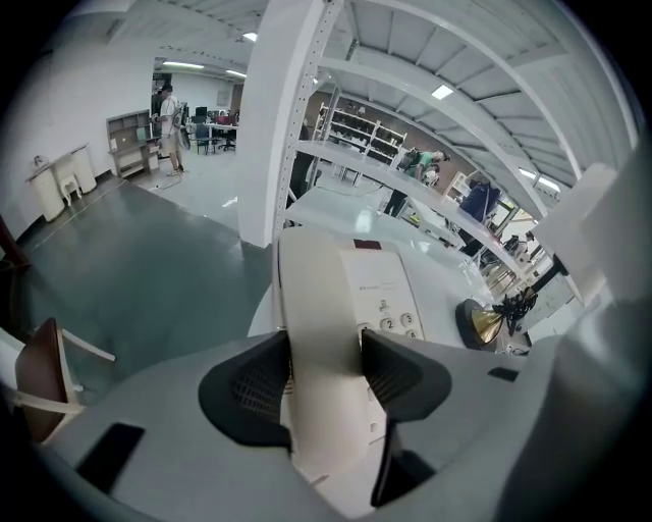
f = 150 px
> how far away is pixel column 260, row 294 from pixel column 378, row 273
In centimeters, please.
about 82.2cm
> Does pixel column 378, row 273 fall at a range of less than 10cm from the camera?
no
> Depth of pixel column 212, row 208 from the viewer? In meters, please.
about 1.662m
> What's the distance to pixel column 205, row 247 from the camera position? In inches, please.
about 36.5in
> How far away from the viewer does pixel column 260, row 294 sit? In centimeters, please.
about 83.9cm
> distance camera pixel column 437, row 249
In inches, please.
about 47.0in
